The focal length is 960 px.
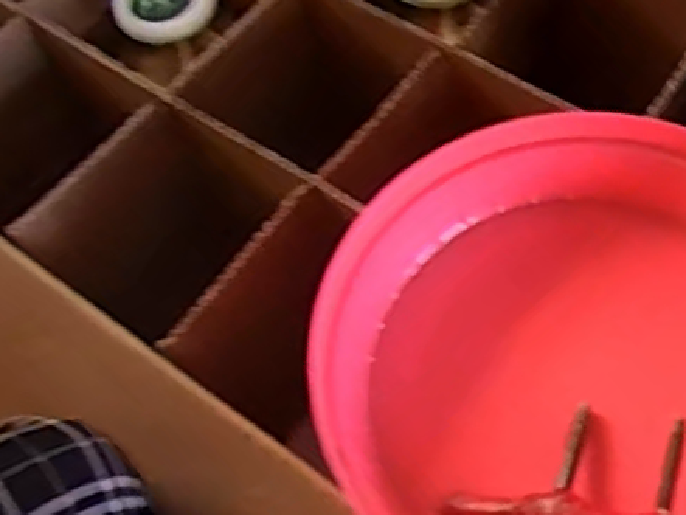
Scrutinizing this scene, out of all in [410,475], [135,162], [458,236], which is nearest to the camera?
[410,475]

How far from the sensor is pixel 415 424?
0.422m

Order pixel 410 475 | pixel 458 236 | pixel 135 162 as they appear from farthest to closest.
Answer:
pixel 135 162, pixel 458 236, pixel 410 475

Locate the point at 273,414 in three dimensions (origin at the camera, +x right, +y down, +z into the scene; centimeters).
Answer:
(-3.7, 8.5, 52.2)

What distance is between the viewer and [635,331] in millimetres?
434

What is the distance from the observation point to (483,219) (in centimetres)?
46.2

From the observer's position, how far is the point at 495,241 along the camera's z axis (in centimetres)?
45.9

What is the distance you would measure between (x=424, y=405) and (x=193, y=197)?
0.194 m

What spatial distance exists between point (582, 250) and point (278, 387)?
0.580 ft

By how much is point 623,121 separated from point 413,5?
7.90 inches

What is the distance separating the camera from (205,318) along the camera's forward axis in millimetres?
480

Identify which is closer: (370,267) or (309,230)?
(370,267)

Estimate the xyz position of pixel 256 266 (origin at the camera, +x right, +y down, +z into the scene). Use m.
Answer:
(-0.043, 0.004, 0.486)

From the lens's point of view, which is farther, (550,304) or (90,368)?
(90,368)

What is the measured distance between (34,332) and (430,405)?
216mm

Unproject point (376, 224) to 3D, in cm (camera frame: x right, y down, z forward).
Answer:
(1.5, -1.5, 43.8)

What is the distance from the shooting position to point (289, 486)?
430 mm

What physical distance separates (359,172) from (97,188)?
5.55 inches

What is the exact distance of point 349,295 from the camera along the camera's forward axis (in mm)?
430

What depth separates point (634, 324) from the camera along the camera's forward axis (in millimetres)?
435

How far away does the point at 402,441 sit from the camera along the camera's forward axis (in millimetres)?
420

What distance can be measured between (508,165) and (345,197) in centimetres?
9.9

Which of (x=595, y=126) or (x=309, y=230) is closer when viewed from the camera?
(x=595, y=126)
